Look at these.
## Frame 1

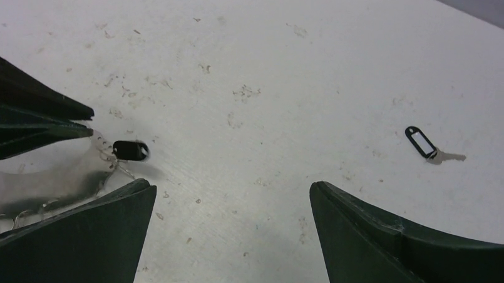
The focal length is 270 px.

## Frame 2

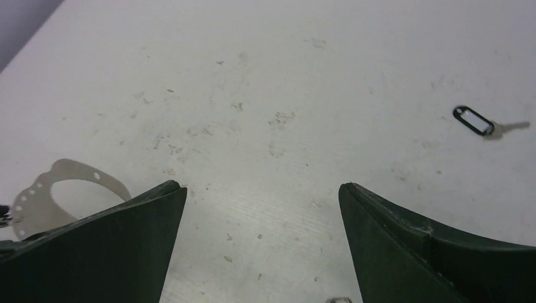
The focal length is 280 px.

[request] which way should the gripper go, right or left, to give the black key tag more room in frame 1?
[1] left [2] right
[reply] [2] right
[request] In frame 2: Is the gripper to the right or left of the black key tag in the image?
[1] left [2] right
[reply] [1] left
